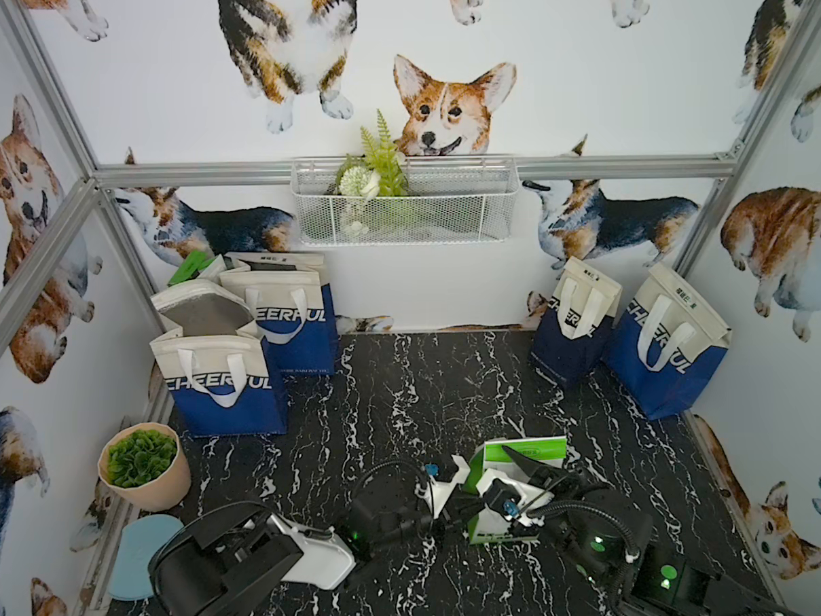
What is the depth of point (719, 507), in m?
0.953
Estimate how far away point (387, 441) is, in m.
1.045
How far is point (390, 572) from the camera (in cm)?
87.6
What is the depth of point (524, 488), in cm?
60.6
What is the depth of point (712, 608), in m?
0.517
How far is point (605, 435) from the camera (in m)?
1.056
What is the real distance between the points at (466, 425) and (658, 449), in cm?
38.7
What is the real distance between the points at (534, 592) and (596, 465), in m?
0.294
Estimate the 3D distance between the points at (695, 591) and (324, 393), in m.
0.781
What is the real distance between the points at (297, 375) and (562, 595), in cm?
69.2
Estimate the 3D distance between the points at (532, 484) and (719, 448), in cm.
64.6
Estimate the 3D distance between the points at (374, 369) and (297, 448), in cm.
26.3
